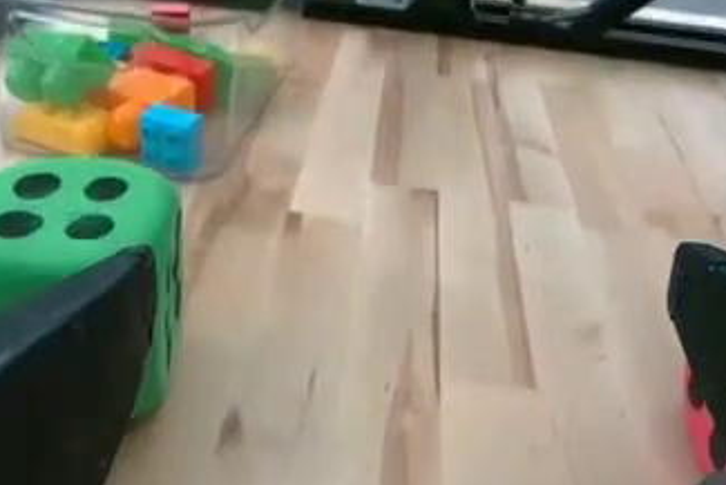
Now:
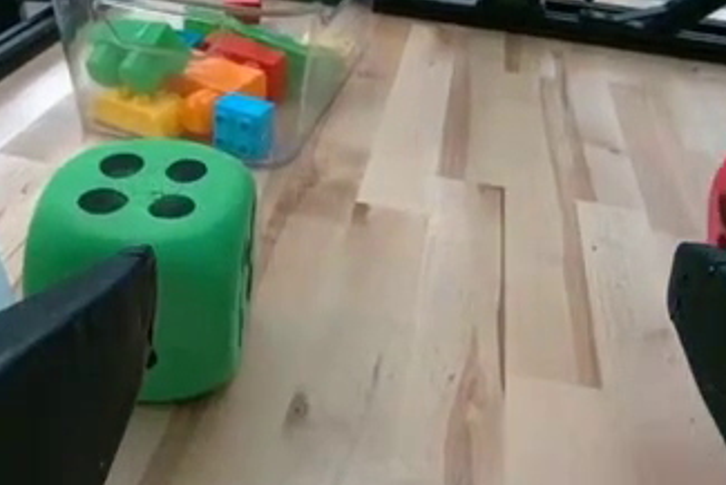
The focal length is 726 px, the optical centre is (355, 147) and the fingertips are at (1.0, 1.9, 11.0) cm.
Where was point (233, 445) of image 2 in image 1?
[163, 469]
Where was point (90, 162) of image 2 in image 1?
[3, 183]
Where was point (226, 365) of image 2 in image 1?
[155, 387]
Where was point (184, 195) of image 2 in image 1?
[103, 214]
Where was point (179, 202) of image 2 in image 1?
[98, 221]
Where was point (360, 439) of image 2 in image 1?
[296, 454]
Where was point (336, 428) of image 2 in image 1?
[270, 444]
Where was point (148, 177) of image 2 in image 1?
[65, 198]
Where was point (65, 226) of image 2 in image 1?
out of view
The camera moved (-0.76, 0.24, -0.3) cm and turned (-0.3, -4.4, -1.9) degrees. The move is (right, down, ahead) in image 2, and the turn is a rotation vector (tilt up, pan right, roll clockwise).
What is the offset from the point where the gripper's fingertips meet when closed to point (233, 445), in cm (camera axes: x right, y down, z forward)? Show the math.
Match in image 1: (163, 469)
Lens distortion: small, but the shift is too small to rely on once the turn is undone
Estimated depth ~ 27.5 cm
Right of the camera = (x - centre x) * depth / focal length = (233 - 355) * 27.5 / 726 = -4.6 cm
Down from the camera = (y - centre y) * depth / focal length = (445 - 147) * 27.5 / 726 = 11.3 cm
From the fingertips = (right, down, depth) - fingertips = (-4.6, 11.3, 27.5) - (1.0, 1.9, 11.0) = (-5.6, 9.4, 16.5) cm
Between the fingers? no
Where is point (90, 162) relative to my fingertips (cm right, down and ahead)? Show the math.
Match in image 1: (3, 183)
Lens distortion: small, but the shift is too small to rely on once the turn is undone
Estimated depth ~ 29.0 cm
Right of the camera = (x - centre x) * depth / focal length = (90 - 355) * 29.0 / 726 = -10.6 cm
Down from the camera = (y - centre y) * depth / focal length = (162 - 147) * 29.0 / 726 = 0.6 cm
From the fingertips = (right, down, depth) - fingertips = (-10.6, 0.6, 29.0) - (1.0, 1.9, 11.0) = (-11.6, -1.3, 18.0) cm
Between the fingers? no
